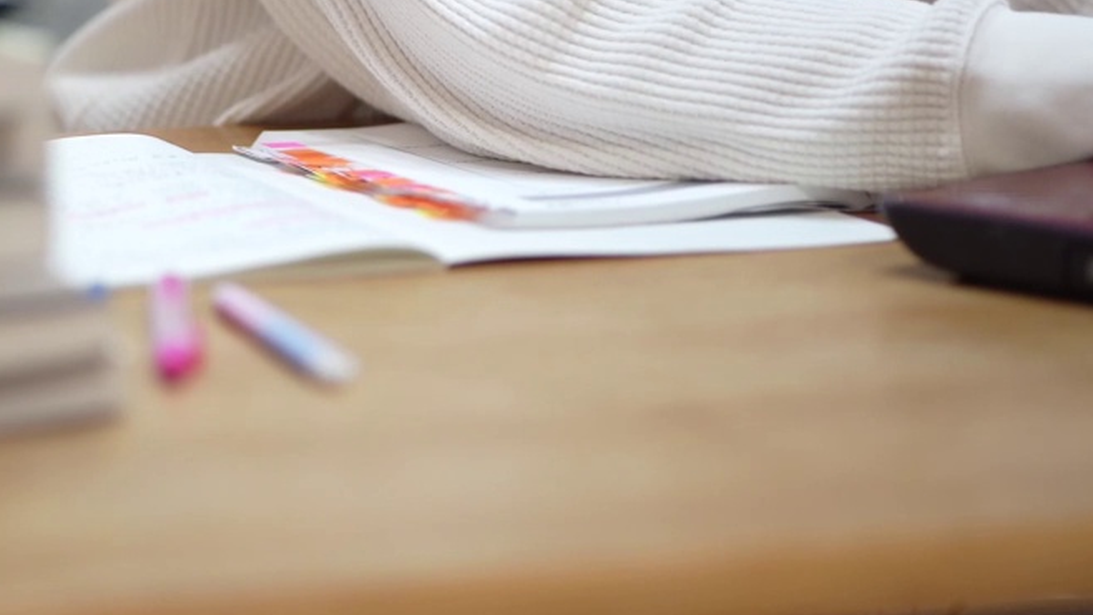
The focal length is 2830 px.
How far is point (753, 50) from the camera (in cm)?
119.6
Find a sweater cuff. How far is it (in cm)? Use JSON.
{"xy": [1048, 88], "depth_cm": 115.0}
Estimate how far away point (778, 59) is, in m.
1.190
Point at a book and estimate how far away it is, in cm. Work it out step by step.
Location: (323, 223)
Edge pixels: (55, 210), (891, 235)
Apparent span = sqrt((891 - 55)**2 + (235 - 210)**2) = 836 px
Physical span ~ 33.2 cm
Depth = focal length * physical span / apparent span = 2830 * 33.2 / 836 = 112.4 cm
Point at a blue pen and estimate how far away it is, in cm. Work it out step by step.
Location: (284, 336)
Edge pixels: (213, 288), (354, 376)
Apparent span = sqrt((354 - 213)**2 + (376 - 288)**2) = 166 px
Physical span ~ 5.6 cm
Depth = focal length * physical span / apparent span = 2830 * 5.6 / 166 = 95.5 cm
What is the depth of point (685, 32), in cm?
120.8
